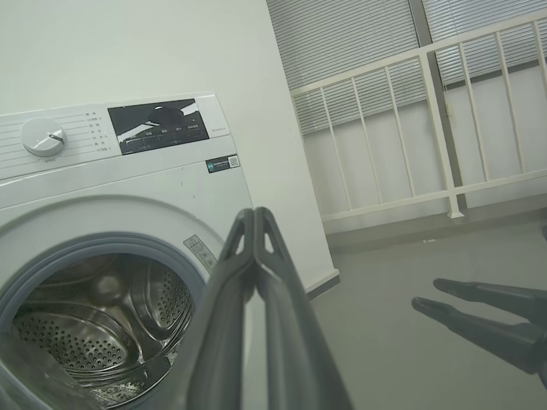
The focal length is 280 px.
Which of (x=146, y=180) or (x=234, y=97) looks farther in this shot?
(x=234, y=97)

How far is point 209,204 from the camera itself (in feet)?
1.68

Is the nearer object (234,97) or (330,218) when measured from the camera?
(234,97)

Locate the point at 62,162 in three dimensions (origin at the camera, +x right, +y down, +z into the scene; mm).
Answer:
(-318, -64, 402)

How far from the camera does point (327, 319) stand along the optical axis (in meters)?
1.20

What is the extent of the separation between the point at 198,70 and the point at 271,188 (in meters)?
0.58

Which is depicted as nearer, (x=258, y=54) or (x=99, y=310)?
(x=99, y=310)

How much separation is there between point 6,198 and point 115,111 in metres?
0.20

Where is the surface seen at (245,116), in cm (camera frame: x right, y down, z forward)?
(-12.5, -38.5, 119.8)

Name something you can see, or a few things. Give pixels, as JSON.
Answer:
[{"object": "railing", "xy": [445, 131]}]

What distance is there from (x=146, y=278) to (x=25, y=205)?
0.49 meters

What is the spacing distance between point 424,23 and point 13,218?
194.1cm

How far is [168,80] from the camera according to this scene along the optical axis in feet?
3.38

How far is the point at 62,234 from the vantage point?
0.41 m

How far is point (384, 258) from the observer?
63.56 inches

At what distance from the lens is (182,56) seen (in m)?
1.05

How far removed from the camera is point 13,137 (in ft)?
1.23

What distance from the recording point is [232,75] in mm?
1164
